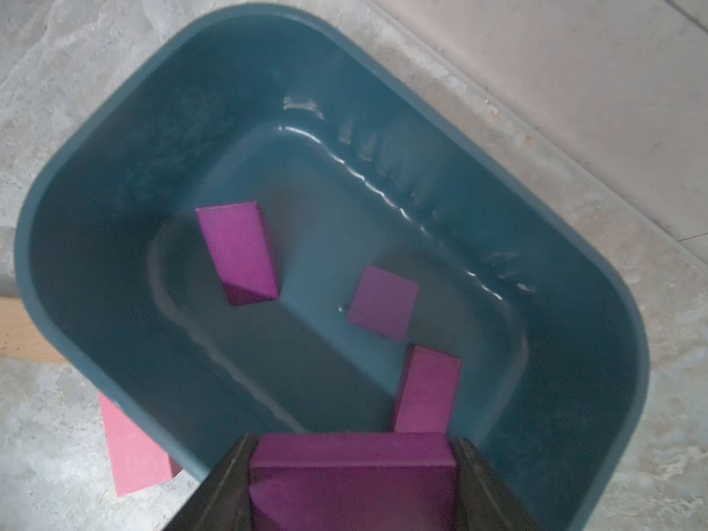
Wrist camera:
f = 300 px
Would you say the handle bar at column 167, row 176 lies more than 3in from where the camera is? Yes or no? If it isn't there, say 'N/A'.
N/A
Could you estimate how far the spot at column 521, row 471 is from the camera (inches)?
5.7
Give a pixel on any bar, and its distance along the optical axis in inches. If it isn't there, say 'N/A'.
column 428, row 390, 6.5in
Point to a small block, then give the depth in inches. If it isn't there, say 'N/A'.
column 382, row 301, 6.1in
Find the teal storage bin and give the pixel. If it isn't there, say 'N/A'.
column 123, row 151
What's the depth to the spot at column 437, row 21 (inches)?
8.4
